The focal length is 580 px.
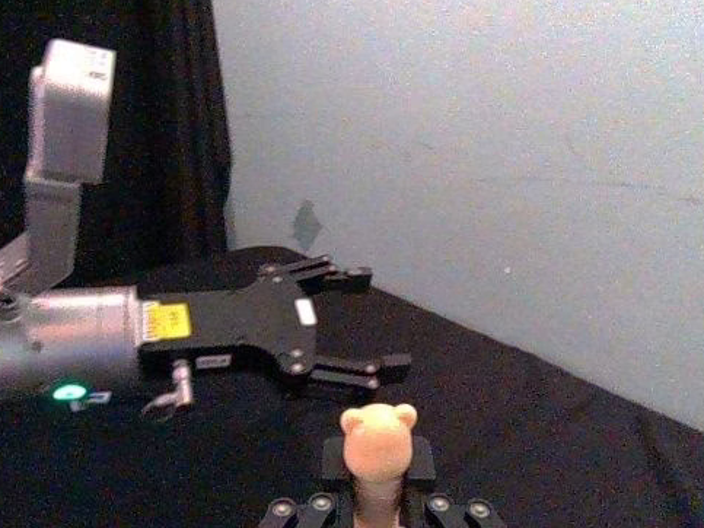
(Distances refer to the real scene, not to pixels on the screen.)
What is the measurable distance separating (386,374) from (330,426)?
5.73 inches

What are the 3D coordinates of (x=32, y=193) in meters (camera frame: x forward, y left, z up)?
(0.224, 0.125, 0.028)

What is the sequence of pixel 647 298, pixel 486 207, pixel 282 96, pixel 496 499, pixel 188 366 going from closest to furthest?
pixel 188 366, pixel 496 499, pixel 647 298, pixel 486 207, pixel 282 96

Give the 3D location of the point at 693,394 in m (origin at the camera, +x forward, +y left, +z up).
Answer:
(0.454, -0.272, -0.104)

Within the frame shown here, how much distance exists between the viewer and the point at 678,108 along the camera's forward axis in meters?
0.42

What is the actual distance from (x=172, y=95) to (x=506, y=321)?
60.7 cm

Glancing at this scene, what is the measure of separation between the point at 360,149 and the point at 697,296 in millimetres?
394

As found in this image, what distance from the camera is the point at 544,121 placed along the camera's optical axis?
501 millimetres

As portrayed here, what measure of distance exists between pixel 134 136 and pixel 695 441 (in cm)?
83.5

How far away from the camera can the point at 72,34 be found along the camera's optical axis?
0.81 m

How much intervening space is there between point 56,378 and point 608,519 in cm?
33.6

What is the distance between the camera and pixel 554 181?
0.51 meters

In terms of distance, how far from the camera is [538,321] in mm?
551

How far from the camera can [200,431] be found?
1.452ft

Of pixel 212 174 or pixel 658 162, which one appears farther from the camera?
pixel 212 174

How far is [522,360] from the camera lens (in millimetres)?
543

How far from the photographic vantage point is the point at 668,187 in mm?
434

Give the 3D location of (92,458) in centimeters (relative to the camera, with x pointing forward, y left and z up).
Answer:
(41.0, 18.8, -14.1)

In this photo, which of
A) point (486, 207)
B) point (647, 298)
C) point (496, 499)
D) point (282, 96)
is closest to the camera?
point (496, 499)

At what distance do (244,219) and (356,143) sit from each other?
320mm

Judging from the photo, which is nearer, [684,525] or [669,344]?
[684,525]

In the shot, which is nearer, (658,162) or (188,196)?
(658,162)

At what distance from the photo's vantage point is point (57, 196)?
0.748ft
